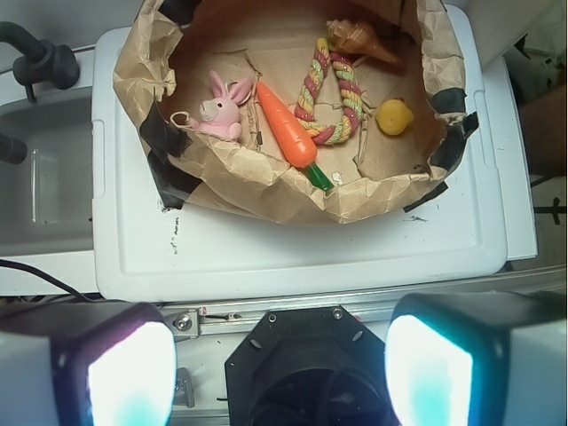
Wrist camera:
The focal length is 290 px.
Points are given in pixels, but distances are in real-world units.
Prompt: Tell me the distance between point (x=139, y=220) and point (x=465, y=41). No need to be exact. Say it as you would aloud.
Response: four hundred one millimetres

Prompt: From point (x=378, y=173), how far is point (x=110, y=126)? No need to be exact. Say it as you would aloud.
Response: two hundred eighty-one millimetres

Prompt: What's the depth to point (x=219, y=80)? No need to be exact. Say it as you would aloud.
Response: two hundred seventy-eight millimetres

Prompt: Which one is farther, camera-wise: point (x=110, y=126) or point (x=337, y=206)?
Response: point (x=110, y=126)

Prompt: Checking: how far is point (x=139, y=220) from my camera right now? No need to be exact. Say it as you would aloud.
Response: two hundred ninety-seven millimetres

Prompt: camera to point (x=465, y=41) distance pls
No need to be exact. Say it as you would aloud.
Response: two hundred ninety-eight millimetres

